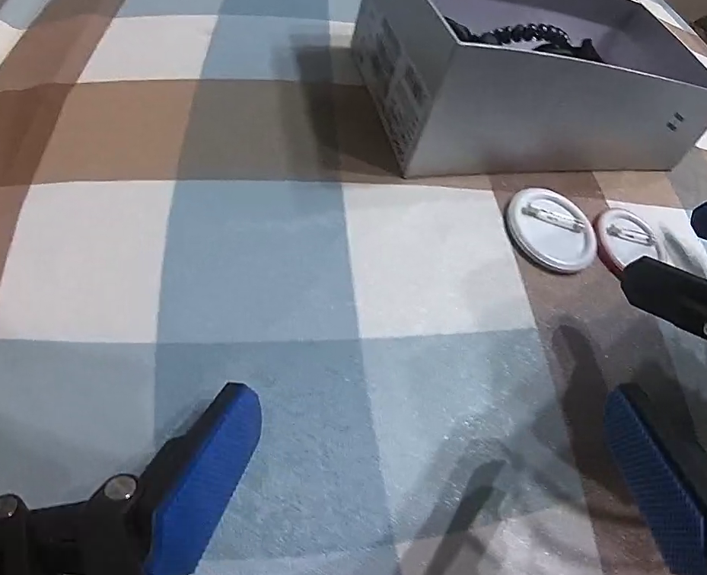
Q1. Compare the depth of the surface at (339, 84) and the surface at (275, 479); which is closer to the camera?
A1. the surface at (275, 479)

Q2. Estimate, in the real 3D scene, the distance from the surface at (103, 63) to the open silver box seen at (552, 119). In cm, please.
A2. 21.1 centimetres

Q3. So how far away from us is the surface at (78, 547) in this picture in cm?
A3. 6.1 centimetres

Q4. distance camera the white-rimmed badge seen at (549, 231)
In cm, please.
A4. 17.7 centimetres

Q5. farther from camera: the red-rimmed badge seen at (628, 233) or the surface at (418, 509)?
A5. the red-rimmed badge seen at (628, 233)

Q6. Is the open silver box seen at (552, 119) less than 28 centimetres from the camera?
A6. yes

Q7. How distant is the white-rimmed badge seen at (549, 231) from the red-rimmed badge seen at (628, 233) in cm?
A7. 4.7 centimetres

